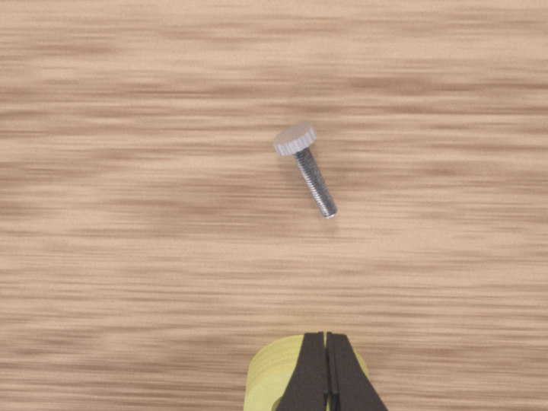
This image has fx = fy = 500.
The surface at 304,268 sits 20 centimeters from the camera.
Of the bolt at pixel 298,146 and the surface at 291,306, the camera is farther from the surface at 291,306.
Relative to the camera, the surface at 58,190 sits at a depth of 18 centimeters.
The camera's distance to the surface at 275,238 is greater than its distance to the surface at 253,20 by 4 centimeters.
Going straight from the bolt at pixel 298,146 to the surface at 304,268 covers 6 centimeters.
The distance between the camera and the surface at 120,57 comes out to 16 centimeters.
